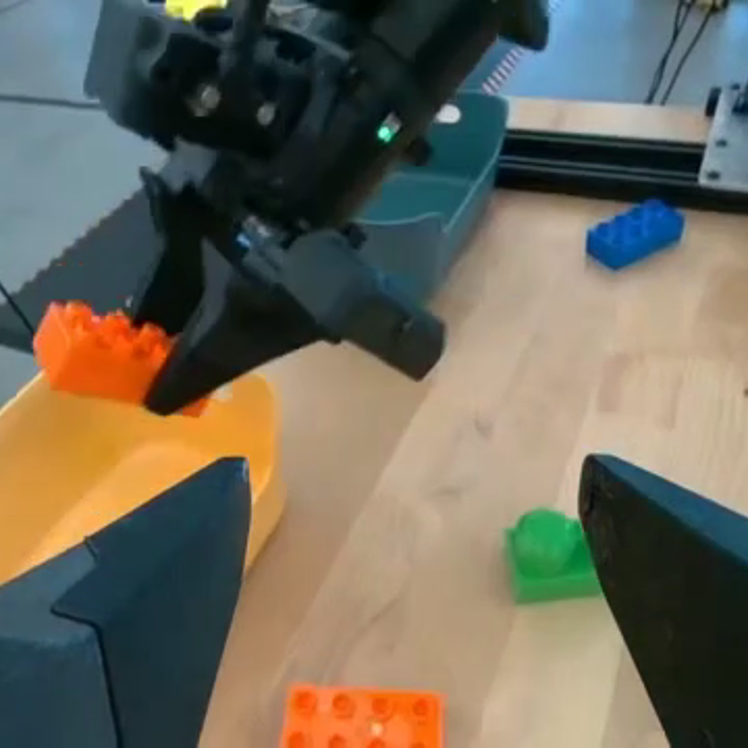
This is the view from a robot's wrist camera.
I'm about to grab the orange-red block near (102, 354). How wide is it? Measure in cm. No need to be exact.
~3 centimetres

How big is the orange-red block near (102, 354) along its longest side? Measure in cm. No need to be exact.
~5 centimetres

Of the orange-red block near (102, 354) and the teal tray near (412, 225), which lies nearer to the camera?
the orange-red block

